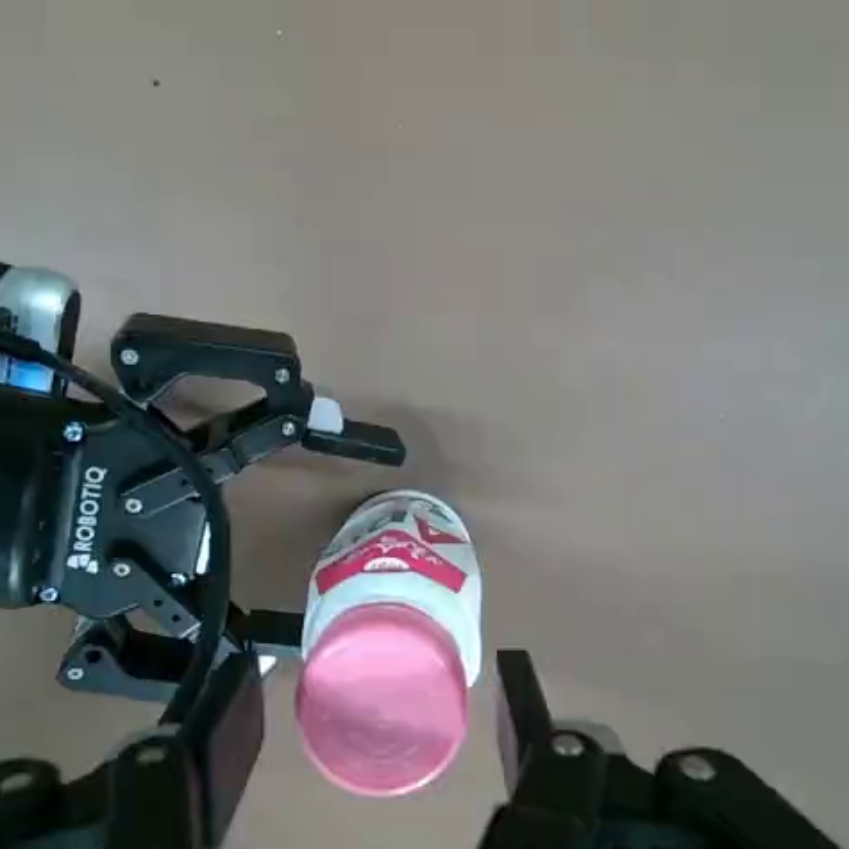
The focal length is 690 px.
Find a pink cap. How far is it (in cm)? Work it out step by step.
Pixel: (379, 697)
Opposite edges: (381, 605), (381, 796)
Span in the image = 796 − 605 = 191 px
Actual span ≈ 3.8 cm
Depth = focal length × actual span ÷ span in the image = 690 × 3.8 ÷ 191 = 13.7 cm
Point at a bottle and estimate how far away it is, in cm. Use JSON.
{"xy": [392, 624], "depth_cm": 14.6}
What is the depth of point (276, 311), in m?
0.36
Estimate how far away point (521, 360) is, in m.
0.35
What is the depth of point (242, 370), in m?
0.22
